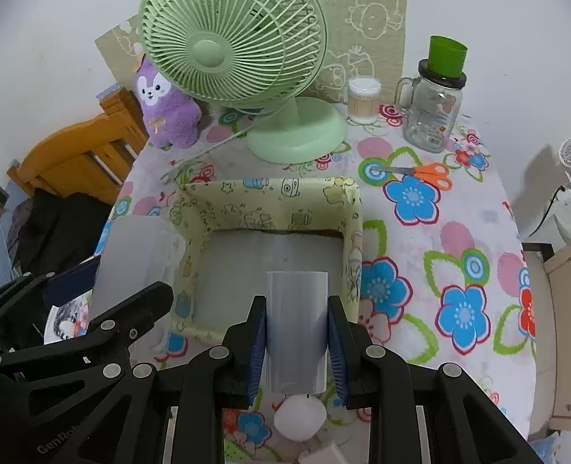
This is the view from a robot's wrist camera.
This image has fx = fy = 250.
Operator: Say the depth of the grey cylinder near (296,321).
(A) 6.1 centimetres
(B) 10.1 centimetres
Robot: B
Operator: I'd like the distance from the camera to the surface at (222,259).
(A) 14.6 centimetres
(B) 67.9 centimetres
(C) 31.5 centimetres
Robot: C
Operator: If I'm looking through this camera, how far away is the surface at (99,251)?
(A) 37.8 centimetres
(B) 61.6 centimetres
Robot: A
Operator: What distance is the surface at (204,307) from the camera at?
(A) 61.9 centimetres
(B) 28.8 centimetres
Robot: B
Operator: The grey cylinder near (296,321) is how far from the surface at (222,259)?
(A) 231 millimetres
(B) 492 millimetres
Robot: A
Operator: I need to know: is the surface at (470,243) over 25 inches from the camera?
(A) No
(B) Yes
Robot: A
